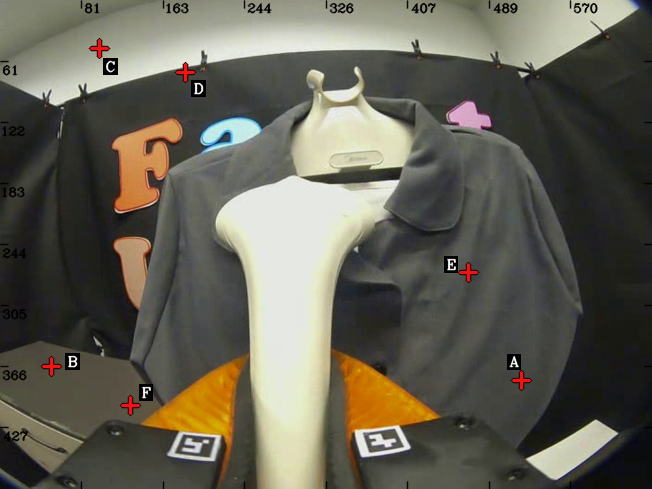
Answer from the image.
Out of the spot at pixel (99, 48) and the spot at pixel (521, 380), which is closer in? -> the spot at pixel (521, 380)
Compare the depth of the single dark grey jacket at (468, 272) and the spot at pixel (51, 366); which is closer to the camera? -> the single dark grey jacket at (468, 272)
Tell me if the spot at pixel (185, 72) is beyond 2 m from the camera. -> no
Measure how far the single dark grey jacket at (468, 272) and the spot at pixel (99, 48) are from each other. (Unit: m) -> about 1.750 m
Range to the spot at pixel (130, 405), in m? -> about 0.343 m
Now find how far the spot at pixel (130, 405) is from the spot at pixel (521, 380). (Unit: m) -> about 0.535 m
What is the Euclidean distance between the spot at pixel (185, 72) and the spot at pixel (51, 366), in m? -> about 1.186 m
